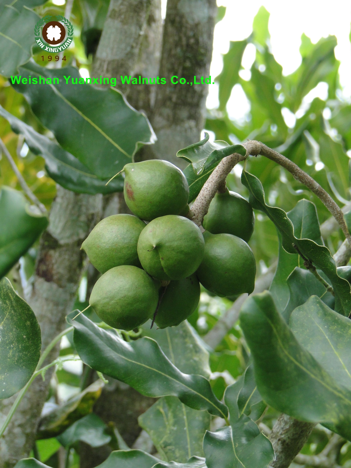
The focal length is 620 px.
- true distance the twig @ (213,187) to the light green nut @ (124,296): 7.4cm
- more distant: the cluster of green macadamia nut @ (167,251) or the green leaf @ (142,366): The green leaf
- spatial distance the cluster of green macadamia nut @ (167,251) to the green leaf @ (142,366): 10.4cm
